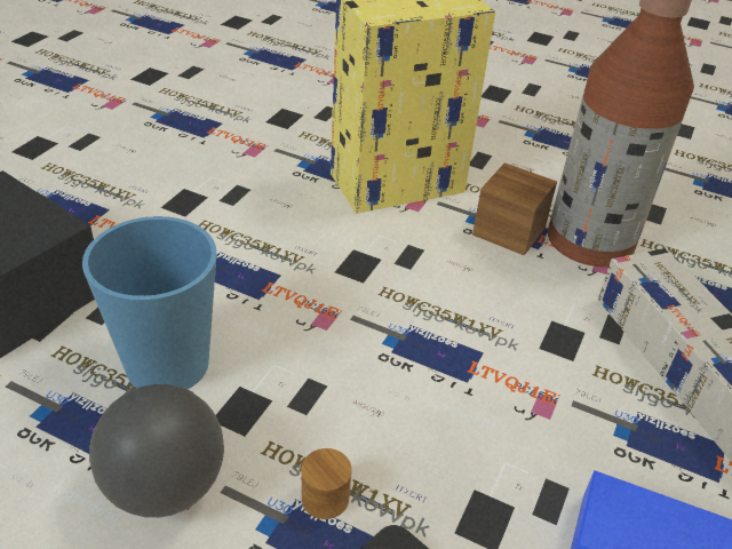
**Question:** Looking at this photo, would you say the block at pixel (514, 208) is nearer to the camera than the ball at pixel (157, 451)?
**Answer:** No

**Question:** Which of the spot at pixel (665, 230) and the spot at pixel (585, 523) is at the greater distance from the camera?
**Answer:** The spot at pixel (665, 230)

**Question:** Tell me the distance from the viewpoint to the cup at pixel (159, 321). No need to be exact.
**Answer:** ~42 centimetres

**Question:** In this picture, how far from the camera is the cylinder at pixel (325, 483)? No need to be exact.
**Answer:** ~40 centimetres

